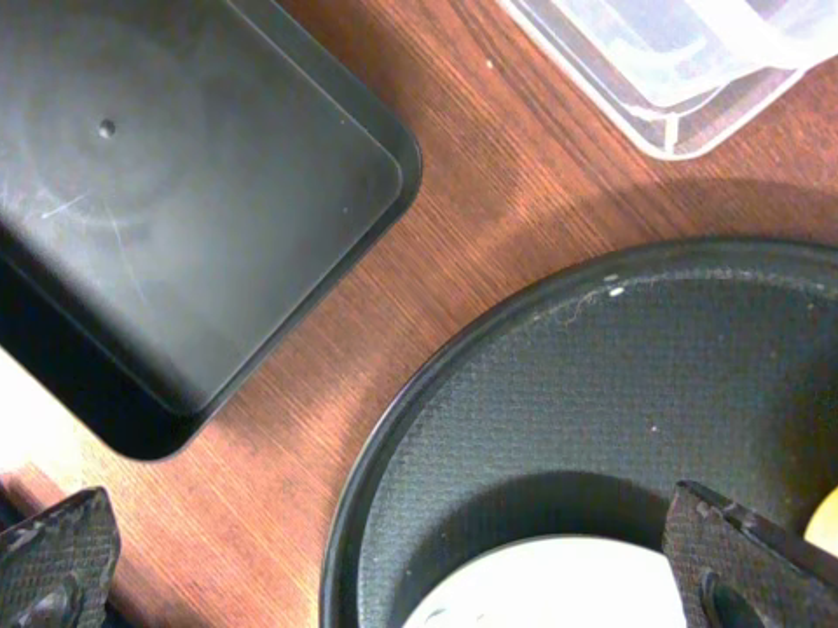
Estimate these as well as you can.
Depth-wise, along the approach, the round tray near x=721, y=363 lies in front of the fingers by 0.157 meters.
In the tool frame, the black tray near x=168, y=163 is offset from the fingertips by 0.109 meters to the left, 0.019 meters up and 0.204 meters forward.
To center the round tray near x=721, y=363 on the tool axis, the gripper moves 0.152 meters to the right and 0.064 meters down.
